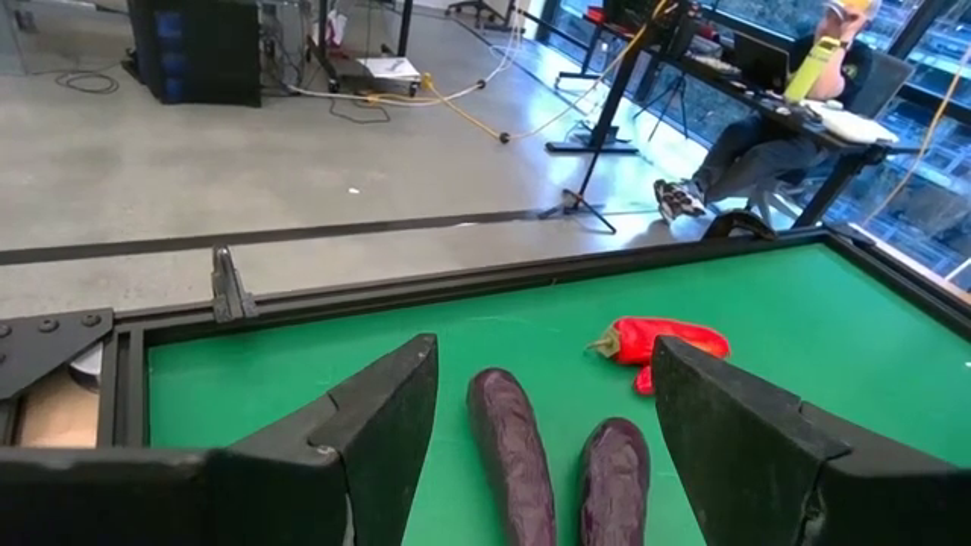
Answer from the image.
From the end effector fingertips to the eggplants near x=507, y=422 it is 20.0 cm.
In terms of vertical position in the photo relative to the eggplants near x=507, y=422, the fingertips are further up.
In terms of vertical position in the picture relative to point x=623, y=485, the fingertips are further up.
